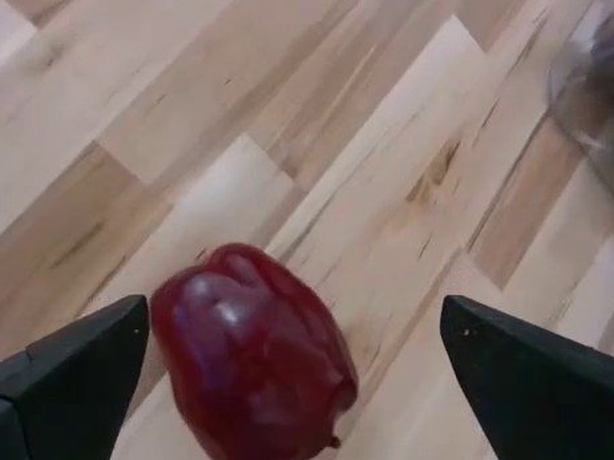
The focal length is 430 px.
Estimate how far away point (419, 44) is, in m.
0.237
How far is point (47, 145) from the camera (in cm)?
17.4
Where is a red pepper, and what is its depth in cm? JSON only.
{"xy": [247, 333], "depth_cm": 14.5}
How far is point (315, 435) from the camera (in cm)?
15.4
